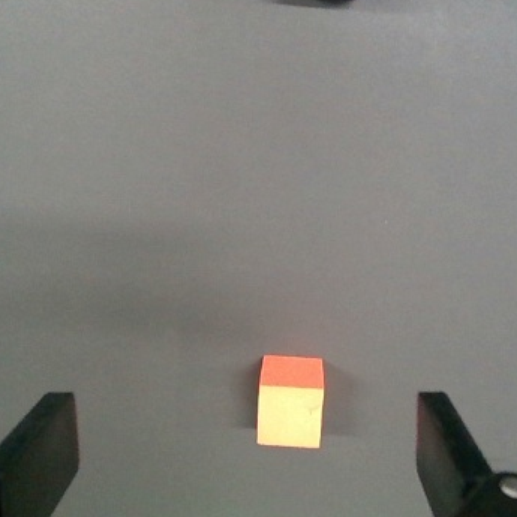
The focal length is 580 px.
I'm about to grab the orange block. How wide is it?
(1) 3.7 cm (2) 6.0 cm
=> 2
